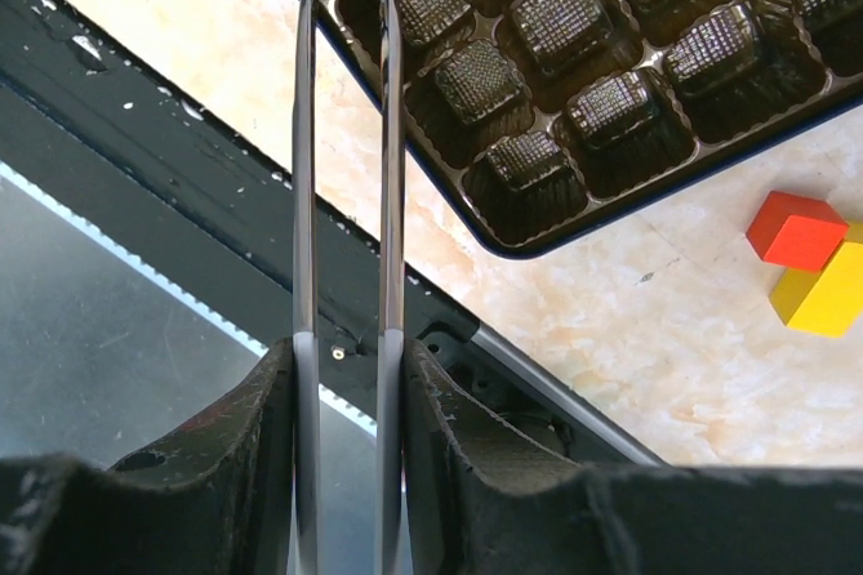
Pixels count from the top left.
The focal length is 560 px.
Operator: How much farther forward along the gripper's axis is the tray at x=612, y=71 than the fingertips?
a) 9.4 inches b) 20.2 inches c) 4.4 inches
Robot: c
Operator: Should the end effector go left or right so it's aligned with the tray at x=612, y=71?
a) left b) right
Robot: b
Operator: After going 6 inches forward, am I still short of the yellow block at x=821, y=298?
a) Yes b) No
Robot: b
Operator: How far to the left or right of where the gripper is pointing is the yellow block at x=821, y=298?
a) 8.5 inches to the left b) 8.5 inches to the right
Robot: b
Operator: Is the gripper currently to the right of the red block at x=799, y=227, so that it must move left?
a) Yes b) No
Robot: b
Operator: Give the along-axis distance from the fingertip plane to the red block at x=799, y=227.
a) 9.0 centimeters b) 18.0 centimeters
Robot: a
